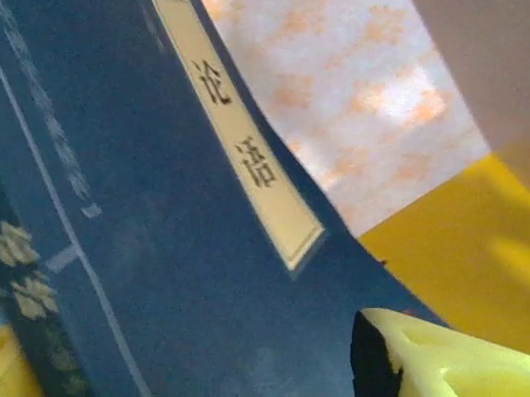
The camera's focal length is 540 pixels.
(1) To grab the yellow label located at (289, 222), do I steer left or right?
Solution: right
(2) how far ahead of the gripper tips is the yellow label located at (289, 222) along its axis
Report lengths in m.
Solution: 0.068
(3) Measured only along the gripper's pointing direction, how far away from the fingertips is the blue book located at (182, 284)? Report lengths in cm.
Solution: 1.8
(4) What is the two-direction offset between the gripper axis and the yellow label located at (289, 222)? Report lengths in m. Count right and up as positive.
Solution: [0.023, -0.021]
